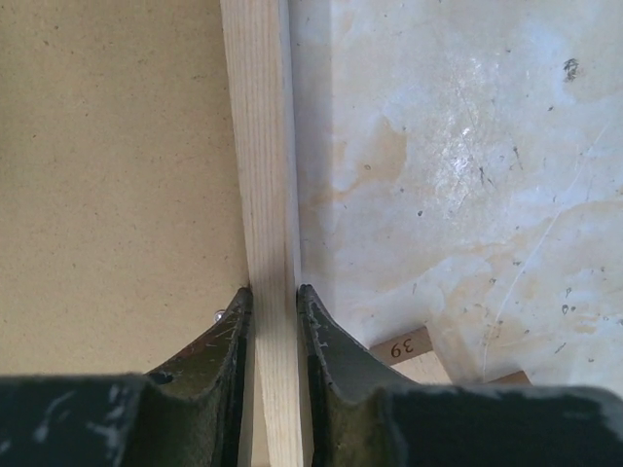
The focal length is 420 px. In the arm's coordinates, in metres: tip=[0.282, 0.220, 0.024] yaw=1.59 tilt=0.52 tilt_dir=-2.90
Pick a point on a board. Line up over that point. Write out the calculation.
Board: pixel (53, 147)
Where the gripper would land: (279, 294)
Gap right in the image: about -0.075 m
Gap up in the image: about 0.049 m
Image right, in the arm's axes = (cos(yaw), sin(yaw)) = (cos(1.59), sin(1.59)) = (-0.019, 1.000)
Image up, in the arm's axes = (-sin(yaw), cos(yaw)) = (-1.000, -0.019)
Move = gap right * image right + gap up * image up = -0.075 * (-0.019, 1.000) + 0.049 * (-1.000, -0.019) = (-0.048, -0.076) m
Goal = tip + move = (0.282, 0.220) + (-0.048, -0.076) = (0.234, 0.144) m
Length of the move = sqrt((-0.048)^2 + (-0.076)^2) = 0.090 m
Lined up already (within 0.02 m)? 0.090 >= 0.02, so no
